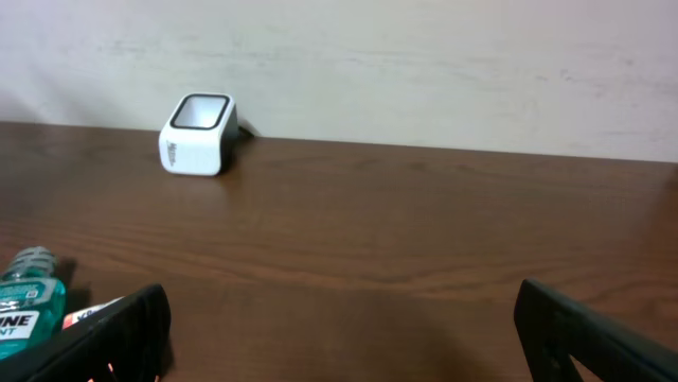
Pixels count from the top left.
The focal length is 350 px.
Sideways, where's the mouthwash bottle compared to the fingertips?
228 millimeters left
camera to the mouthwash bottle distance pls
255 millimeters
